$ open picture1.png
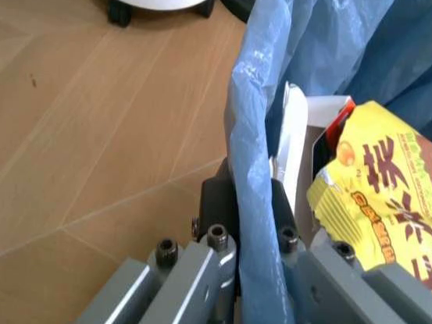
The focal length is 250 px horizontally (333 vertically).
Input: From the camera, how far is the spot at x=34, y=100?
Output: About 539 millimeters.
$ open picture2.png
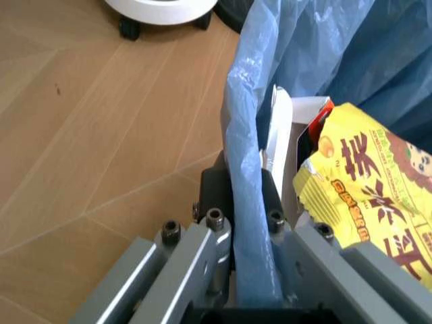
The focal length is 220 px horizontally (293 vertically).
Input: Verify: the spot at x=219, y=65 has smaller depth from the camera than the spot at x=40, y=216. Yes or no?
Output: No.
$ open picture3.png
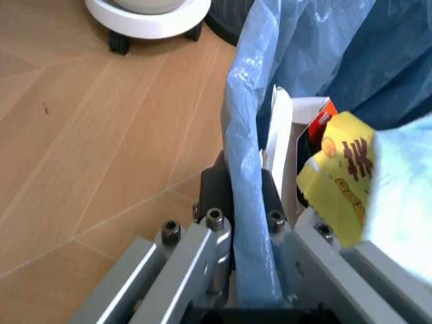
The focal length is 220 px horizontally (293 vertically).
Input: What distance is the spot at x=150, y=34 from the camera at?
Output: About 593 millimeters.
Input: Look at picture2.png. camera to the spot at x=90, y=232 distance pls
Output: About 431 millimeters.
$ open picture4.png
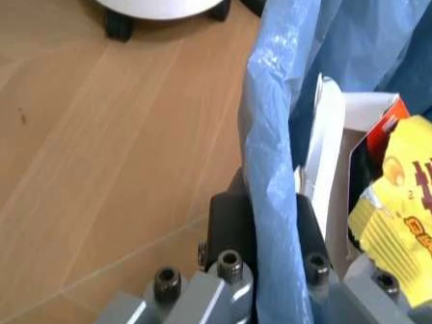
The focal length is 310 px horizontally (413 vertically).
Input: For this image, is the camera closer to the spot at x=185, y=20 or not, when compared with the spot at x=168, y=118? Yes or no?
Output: No.
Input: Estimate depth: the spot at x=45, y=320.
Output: About 443 millimeters.
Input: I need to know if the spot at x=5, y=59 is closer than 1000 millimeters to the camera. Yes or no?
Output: Yes.
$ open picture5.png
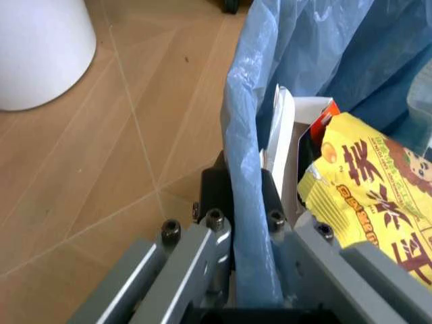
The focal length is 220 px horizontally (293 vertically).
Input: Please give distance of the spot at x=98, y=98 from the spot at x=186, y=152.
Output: About 287 millimeters.
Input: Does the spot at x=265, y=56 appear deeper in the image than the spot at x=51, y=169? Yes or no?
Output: No.
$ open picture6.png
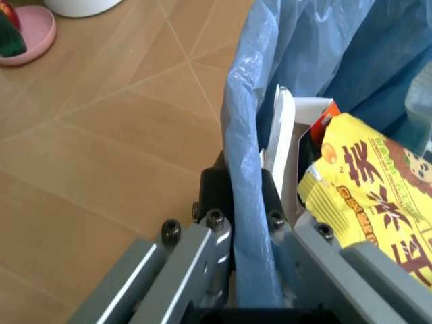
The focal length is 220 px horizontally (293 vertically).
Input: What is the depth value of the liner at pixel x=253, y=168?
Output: About 101 millimeters.
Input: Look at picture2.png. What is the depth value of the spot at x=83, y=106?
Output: About 546 millimeters.
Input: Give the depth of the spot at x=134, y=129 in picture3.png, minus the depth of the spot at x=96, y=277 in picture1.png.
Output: 141 millimeters.
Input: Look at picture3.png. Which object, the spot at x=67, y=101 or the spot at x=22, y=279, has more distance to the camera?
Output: The spot at x=67, y=101.
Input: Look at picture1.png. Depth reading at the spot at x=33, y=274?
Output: About 401 millimeters.
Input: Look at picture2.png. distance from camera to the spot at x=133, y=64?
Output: About 623 millimeters.
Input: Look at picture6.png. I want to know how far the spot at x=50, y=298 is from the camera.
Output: About 418 millimeters.
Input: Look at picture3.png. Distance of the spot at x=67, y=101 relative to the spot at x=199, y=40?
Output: About 413 millimeters.
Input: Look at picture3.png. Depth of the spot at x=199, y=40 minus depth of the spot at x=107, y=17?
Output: About 145 millimeters.
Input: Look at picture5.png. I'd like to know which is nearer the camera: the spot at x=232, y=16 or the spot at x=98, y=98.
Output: The spot at x=98, y=98.
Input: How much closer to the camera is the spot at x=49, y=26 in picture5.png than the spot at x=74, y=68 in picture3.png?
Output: 95 millimeters.
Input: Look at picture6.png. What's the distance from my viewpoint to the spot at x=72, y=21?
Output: About 763 millimeters.
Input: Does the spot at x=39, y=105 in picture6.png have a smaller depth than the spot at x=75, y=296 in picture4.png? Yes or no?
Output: No.
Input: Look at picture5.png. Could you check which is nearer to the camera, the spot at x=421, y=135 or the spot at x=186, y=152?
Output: The spot at x=421, y=135.
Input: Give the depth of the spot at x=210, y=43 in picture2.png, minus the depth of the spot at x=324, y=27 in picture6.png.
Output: 527 millimeters.
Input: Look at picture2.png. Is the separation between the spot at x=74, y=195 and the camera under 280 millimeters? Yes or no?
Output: No.
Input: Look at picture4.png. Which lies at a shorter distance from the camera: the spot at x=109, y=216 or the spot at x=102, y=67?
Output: The spot at x=109, y=216.
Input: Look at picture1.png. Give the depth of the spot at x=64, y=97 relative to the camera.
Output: About 552 millimeters.
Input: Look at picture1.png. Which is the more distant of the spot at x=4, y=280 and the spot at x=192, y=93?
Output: The spot at x=192, y=93.
